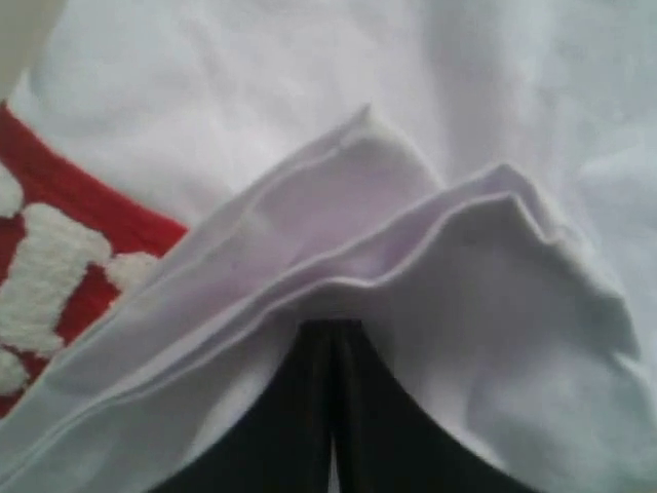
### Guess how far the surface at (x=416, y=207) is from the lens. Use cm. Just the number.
13.2

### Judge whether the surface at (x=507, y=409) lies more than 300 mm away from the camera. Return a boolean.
false

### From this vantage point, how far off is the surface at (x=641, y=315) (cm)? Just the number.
13.5

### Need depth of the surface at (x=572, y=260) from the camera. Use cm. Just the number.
13.1

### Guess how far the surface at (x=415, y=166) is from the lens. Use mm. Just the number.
134

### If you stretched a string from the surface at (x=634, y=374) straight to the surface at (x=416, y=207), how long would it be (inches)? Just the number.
2.8

